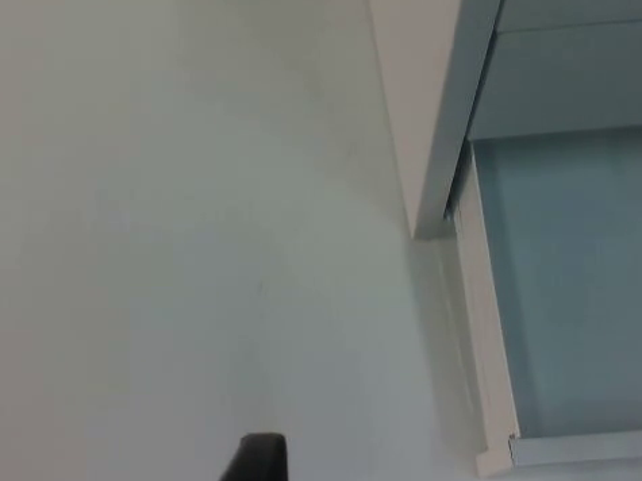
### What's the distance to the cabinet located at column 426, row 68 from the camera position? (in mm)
It's roughly 391 mm from the lens.

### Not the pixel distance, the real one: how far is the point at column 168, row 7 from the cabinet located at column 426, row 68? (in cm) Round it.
Straight line: 25 cm.

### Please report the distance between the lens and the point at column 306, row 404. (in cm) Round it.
Maybe 44 cm.

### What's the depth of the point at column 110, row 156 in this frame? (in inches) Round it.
Roughly 20 in from the viewpoint.

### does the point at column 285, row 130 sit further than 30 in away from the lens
No

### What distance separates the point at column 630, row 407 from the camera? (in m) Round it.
Approximately 0.43 m.

